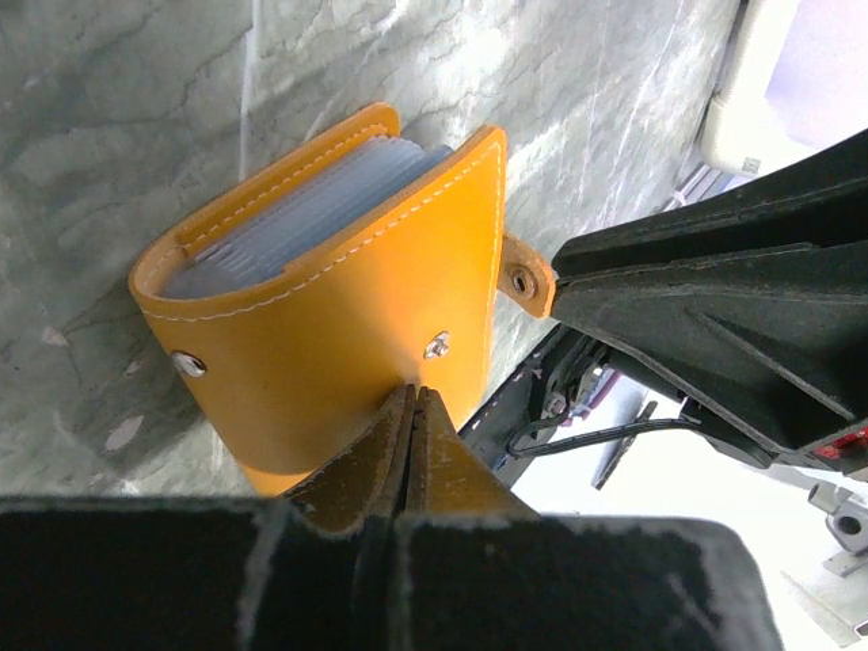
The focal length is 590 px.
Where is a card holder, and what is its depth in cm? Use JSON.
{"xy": [293, 349], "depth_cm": 10.6}
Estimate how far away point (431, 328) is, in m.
0.141
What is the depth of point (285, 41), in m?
0.107
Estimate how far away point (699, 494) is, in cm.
107.9
